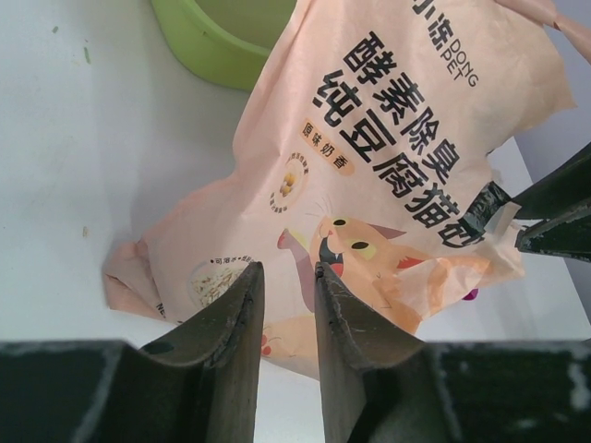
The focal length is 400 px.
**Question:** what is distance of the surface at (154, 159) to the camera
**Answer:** Approximately 32 cm.

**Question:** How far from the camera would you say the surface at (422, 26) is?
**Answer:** Approximately 21 cm.

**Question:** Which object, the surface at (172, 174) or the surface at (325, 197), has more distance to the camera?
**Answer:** The surface at (172, 174).

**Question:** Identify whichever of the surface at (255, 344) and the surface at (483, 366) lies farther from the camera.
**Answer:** The surface at (255, 344).

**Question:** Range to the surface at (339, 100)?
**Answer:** Approximately 22 cm.

